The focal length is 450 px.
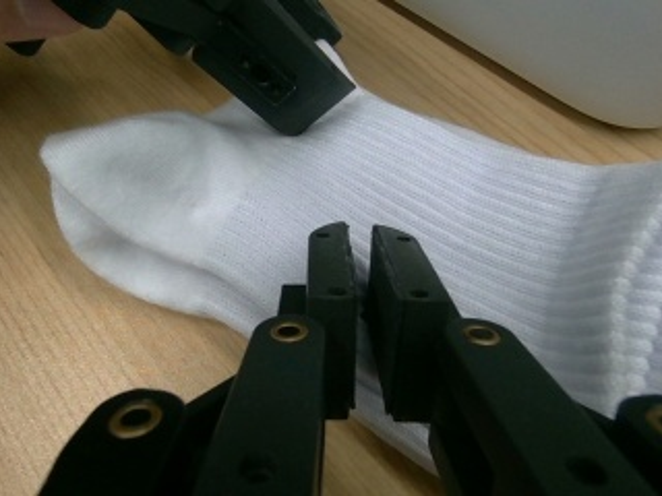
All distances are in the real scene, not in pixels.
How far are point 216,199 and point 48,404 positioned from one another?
2.53 inches

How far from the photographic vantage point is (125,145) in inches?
4.95

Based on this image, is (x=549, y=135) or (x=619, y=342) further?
(x=549, y=135)

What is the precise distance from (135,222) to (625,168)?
141mm

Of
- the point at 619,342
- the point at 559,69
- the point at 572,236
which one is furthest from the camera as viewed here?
the point at 559,69

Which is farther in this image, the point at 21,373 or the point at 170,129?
the point at 170,129

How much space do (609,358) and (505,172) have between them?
0.057 metres

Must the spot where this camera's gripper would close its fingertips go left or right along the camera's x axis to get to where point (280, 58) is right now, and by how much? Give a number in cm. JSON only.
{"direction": "left", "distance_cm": 1.9}

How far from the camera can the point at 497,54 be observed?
15.5 centimetres

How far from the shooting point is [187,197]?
127 mm

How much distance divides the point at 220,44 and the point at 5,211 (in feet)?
0.268

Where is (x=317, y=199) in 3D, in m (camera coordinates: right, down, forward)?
(-0.004, -0.013, 0.119)

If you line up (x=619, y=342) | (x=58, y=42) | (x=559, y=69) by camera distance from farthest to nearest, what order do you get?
(x=58, y=42), (x=559, y=69), (x=619, y=342)

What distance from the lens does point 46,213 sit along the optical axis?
0.427ft

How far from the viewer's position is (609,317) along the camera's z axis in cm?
9.7

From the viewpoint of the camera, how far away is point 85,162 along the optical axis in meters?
0.115

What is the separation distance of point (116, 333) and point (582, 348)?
0.110 meters

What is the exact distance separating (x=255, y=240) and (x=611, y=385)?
81mm

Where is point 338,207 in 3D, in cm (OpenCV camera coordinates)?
(0.2, -1.1, 11.8)

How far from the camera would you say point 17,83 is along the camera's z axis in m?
0.154

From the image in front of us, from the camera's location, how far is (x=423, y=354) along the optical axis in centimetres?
7.5

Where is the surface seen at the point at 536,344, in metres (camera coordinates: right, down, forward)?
(0.046, 0.021, 0.101)

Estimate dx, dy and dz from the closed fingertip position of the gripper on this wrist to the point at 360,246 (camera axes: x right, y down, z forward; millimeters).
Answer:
(1, -7, 0)

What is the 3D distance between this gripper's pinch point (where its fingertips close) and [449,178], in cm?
3.9

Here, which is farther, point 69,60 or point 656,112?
point 69,60

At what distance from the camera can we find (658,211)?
110 mm

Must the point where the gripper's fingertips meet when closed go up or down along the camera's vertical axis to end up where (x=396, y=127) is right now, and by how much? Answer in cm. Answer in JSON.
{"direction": "up", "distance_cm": 4.2}
